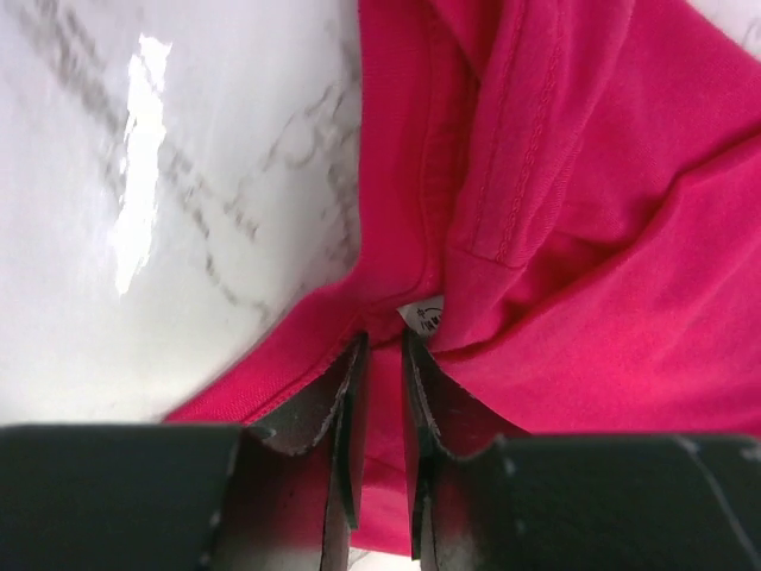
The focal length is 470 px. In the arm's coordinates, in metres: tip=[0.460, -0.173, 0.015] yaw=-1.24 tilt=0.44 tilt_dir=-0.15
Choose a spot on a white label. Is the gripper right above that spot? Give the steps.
White label: pixel (421, 315)
Spot straight below the gripper: (382, 345)
Offset right in the image ≈ 0.011 m
Offset up in the image ≈ 0.013 m
Image right, in the arm's axes = (cos(yaw), sin(yaw)) = (cos(-1.24), sin(-1.24)) = (0.325, -0.946)
Image up, in the arm's axes = (-sin(yaw), cos(yaw)) = (0.946, 0.325)
Move = offset right · image right + offset up · image up = 0.011 · (0.325, -0.946) + 0.013 · (0.946, 0.325) = (0.016, -0.006) m
New position = tip + move = (0.460, -0.173) + (0.016, -0.006) = (0.476, -0.179) m
Distance to move = √(0.016² + (-0.006)²) = 0.017 m
Lined up (within 0.02 m)? 0.017 < 0.02, so yes
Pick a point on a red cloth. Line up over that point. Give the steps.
Red cloth: pixel (561, 159)
Spot straight below the gripper: (382, 345)
Offset right in the image ≈ 0.044 m
Offset up in the image ≈ 0.060 m
Image right, in the arm's axes = (cos(yaw), sin(yaw)) = (cos(-1.24), sin(-1.24)) = (0.325, -0.946)
Image up, in the arm's axes = (-sin(yaw), cos(yaw)) = (0.946, 0.325)
Move = offset right · image right + offset up · image up = 0.044 · (0.325, -0.946) + 0.060 · (0.946, 0.325) = (0.071, -0.022) m
New position = tip + move = (0.460, -0.173) + (0.071, -0.022) = (0.531, -0.195) m
Distance to move = √(0.071² + (-0.022)²) = 0.074 m
Lined up already (within 0.02 m)? 0.074 ≥ 0.02, so no
